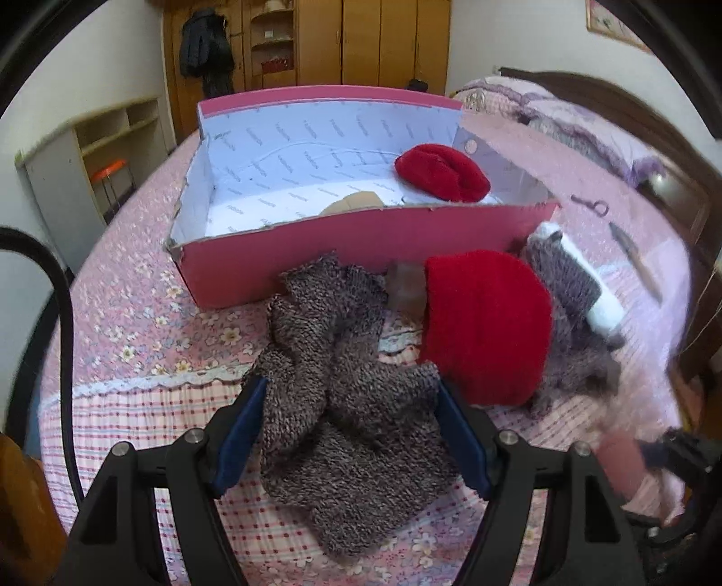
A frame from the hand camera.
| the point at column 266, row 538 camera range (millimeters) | 82 |
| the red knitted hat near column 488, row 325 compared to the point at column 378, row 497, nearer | point at column 378, row 497 |
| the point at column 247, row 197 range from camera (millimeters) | 216 |
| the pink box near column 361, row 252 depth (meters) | 0.141 |
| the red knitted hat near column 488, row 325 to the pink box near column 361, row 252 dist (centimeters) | 7.2 |
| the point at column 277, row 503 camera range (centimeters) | 9.3 |
